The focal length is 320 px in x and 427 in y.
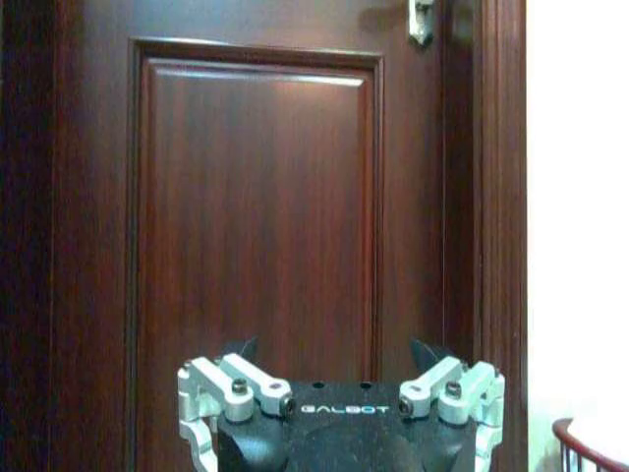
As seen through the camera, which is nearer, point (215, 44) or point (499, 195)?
point (499, 195)

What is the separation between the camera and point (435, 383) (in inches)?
5.11

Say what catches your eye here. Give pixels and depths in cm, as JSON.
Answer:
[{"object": "panelled door", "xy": [257, 198], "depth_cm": 55.0}]

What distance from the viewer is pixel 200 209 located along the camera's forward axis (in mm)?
538

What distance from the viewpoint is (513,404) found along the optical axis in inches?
18.44

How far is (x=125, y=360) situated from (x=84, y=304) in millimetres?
94

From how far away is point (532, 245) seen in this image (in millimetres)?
500

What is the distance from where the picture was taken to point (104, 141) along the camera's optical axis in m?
0.52

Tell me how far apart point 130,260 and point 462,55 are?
0.61 meters

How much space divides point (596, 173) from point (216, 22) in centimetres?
66.8

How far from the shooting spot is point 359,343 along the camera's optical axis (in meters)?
0.57

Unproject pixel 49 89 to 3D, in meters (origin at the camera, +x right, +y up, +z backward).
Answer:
(-0.430, 0.177, -0.494)

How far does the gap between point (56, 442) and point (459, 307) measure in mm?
671

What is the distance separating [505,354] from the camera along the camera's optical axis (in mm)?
472

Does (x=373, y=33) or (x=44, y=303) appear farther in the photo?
(x=373, y=33)

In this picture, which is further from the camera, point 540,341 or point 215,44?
point 215,44

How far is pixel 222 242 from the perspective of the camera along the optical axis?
21.32 inches

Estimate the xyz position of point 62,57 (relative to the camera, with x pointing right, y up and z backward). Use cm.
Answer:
(-42.3, 22.3, -51.1)
